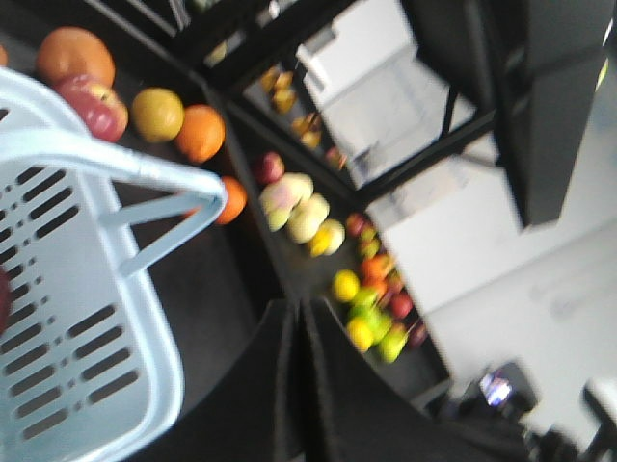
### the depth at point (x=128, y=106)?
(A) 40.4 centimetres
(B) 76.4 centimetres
B

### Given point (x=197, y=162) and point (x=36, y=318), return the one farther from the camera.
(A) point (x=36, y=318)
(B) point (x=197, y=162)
B

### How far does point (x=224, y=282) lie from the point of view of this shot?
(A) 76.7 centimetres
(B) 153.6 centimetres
A

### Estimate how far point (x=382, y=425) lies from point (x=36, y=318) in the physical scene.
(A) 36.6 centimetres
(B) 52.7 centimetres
A

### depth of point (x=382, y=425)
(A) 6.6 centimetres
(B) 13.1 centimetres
A

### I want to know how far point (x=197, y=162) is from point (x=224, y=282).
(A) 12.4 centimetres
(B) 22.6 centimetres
B

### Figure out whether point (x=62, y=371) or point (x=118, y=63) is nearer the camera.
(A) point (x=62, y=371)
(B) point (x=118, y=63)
A

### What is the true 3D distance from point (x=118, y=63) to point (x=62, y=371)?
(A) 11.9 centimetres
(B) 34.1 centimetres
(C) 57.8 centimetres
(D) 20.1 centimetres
C

